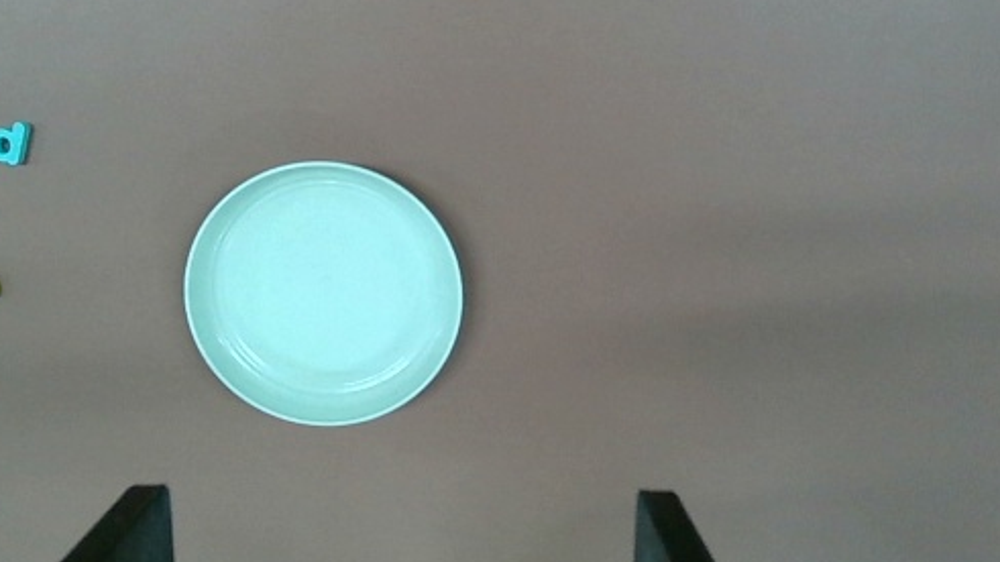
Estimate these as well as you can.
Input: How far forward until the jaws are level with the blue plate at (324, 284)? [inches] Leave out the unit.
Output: 16.5
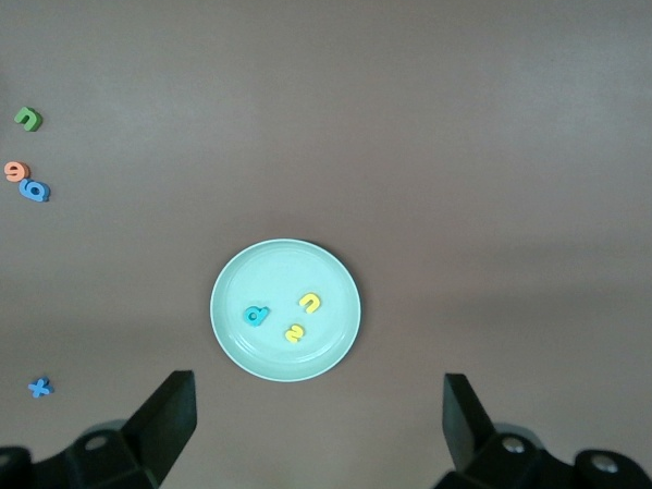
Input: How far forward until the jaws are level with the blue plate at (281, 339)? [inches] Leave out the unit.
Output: 16.0
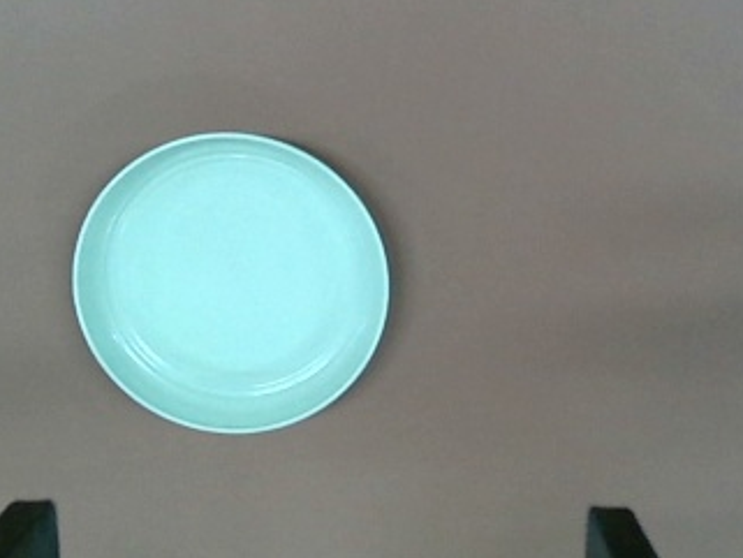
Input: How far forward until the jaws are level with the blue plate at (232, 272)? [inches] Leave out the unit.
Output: 16.5
